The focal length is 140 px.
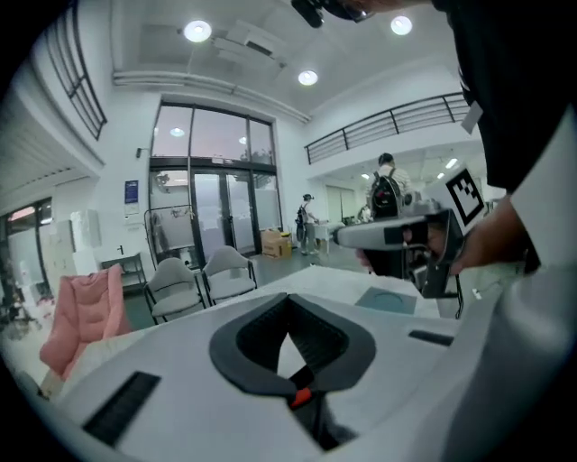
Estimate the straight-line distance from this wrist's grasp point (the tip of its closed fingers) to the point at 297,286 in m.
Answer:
0.538

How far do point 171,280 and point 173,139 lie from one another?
10.671 ft

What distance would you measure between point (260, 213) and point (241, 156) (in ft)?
5.756

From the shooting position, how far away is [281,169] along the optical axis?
4.170 m

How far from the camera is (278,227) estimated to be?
450.7 cm

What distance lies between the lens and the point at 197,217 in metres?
2.852

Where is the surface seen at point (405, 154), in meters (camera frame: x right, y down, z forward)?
(3.026, -1.961, 2.591)

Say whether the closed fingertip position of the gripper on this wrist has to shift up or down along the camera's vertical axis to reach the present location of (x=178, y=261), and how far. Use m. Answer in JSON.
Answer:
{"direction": "down", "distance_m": 0.263}

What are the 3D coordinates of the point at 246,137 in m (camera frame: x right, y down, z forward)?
(-1.245, -2.856, 3.613)

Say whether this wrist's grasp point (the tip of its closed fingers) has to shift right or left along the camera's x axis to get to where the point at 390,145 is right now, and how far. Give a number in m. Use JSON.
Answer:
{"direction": "right", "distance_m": 2.621}

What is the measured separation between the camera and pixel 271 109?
3.785 m

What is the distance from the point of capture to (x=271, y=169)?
4206 millimetres

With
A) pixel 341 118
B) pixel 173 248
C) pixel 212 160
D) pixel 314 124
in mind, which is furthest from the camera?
pixel 314 124

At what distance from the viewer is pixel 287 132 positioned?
14.020 ft

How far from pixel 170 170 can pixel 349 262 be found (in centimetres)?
456.7

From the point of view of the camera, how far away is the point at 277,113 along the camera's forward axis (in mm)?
3949

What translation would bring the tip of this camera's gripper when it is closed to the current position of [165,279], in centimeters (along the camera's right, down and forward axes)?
(-118.0, 41.2, 90.6)

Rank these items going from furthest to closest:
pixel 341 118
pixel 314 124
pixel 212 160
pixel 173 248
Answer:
pixel 314 124
pixel 341 118
pixel 212 160
pixel 173 248

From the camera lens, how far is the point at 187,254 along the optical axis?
8.839 feet

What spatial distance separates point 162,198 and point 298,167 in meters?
4.202

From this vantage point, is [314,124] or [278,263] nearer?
[278,263]

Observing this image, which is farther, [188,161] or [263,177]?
[263,177]

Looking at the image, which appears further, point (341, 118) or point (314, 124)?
point (314, 124)

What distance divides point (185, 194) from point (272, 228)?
2645 millimetres

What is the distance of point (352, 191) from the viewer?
7.080 m

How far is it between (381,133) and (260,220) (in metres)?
4.293

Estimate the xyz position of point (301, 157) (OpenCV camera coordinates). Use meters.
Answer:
(0.529, -2.752, 4.736)
